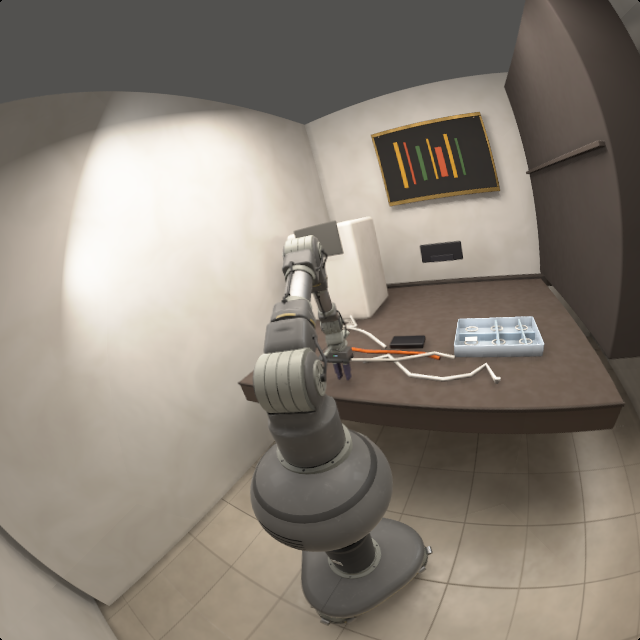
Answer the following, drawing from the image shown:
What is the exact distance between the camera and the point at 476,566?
0.662 m

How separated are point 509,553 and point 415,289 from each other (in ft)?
5.930

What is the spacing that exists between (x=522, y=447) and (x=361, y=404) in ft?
3.664

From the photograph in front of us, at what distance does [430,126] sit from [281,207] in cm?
143.4

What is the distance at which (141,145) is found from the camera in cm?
99.9

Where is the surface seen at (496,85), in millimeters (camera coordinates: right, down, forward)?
(1464, -1945, 1302)

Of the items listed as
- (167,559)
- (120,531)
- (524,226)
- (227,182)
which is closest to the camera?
(120,531)

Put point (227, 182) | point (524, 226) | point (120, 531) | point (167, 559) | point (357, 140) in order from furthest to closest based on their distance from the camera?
point (357, 140) > point (524, 226) > point (227, 182) > point (167, 559) > point (120, 531)

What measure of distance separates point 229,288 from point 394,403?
1.160m

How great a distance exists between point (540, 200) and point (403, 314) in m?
1.281

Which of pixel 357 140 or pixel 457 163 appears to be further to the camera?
pixel 357 140

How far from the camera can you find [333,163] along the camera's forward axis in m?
2.345

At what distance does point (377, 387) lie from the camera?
97.5 cm

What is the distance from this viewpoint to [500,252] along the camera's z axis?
6.372 feet

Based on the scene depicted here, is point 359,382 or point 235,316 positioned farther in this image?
point 235,316

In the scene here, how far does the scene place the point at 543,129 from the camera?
83.4 centimetres

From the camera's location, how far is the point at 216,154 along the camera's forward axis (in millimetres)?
1432

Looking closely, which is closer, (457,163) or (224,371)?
(224,371)

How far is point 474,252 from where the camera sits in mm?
2067

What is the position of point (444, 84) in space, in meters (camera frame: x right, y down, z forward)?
(1.060, -2.005, 1.521)

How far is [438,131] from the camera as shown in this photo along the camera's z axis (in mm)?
1705

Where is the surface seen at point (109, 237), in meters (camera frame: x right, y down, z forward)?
(-0.955, -0.374, 0.935)

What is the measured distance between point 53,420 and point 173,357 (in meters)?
0.696
